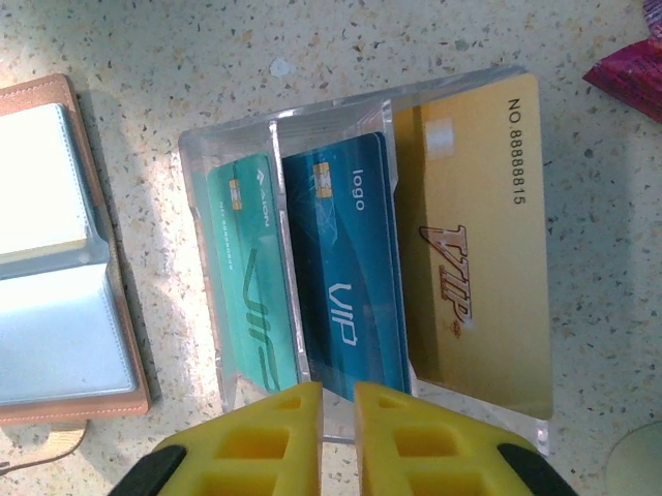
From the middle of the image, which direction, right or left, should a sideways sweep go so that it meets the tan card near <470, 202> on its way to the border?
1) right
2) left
1
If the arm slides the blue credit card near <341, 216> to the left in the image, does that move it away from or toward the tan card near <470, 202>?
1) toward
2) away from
2
